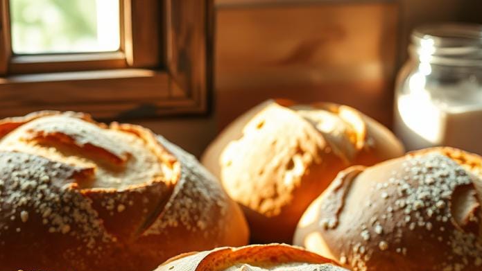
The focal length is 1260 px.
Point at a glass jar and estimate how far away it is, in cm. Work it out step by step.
Position in the image: (454, 91)
Edge pixels: (451, 23), (456, 146)
Size in pixels = sqrt((456 - 451)**2 + (146 - 23)**2) = 123 px
Actual size ~ 10.1 cm
Depth = focal length * actual size / size in pixels = 1260 * 10.1 / 123 = 103.5 cm
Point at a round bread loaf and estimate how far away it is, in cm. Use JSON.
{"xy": [69, 203], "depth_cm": 83.7}
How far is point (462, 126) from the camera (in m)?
1.010
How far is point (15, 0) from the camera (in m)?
1.004
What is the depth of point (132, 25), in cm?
102.5
